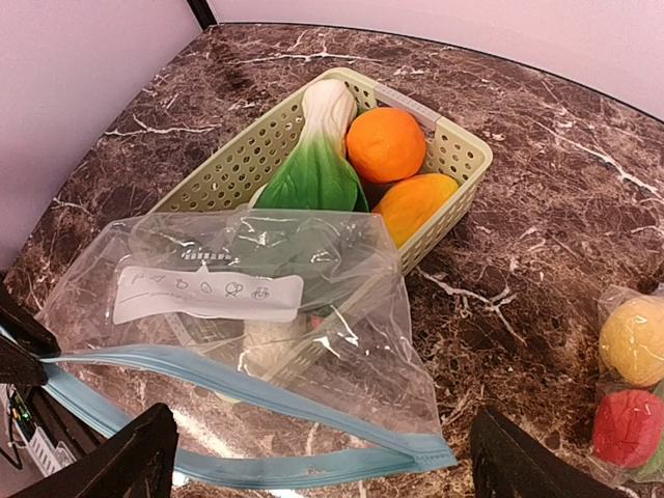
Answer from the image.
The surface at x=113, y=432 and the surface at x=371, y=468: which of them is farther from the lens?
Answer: Looks like the surface at x=113, y=432.
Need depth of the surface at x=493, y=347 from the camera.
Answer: I'd say 281 mm.
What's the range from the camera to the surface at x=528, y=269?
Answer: Approximately 302 mm.
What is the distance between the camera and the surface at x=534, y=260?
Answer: Around 304 mm.
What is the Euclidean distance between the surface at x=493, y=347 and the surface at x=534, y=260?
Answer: About 96 mm.
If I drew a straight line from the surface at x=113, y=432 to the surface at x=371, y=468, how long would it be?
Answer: Estimated: 95 mm.
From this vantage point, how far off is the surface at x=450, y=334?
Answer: Depth: 295 mm.
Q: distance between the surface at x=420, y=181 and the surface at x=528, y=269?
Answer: I get 136 mm.
